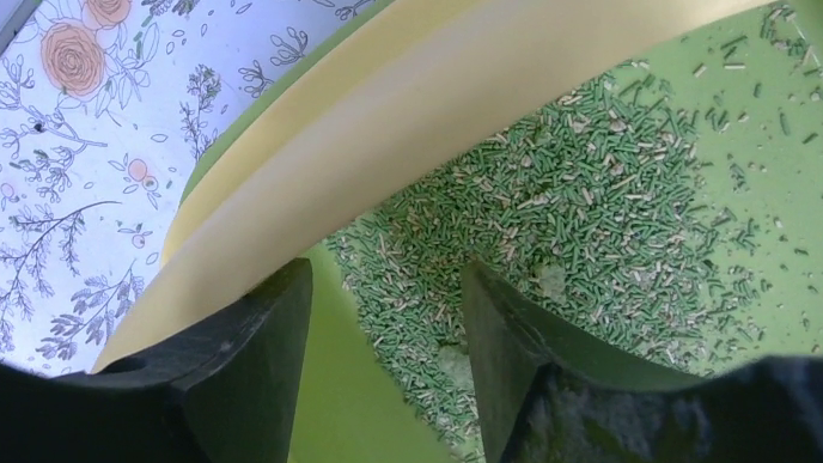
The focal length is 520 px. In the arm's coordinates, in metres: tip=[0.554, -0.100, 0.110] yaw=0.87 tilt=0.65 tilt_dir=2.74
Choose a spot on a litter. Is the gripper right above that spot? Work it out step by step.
Litter: pixel (595, 214)
Where the gripper would land: (433, 194)
Offset right in the image ≈ 0.071 m
Offset up in the image ≈ -0.005 m
Image right, in the arm's axes = (cos(yaw), sin(yaw)) = (cos(0.87), sin(0.87)) = (0.645, 0.764)
Image up, in the arm's axes = (-sin(yaw), cos(yaw)) = (-0.764, 0.645)
Move = offset right × image right + offset up × image up = 0.071 × (0.645, 0.764) + (-0.005) × (-0.764, 0.645) = (0.050, 0.051) m
Goal = tip + move = (0.554, -0.100) + (0.050, 0.051) = (0.604, -0.049) m
Distance to move = √(0.050² + 0.051²) = 0.071 m
Lined up (within 0.02 m)? 0.071 ≥ 0.02, so no
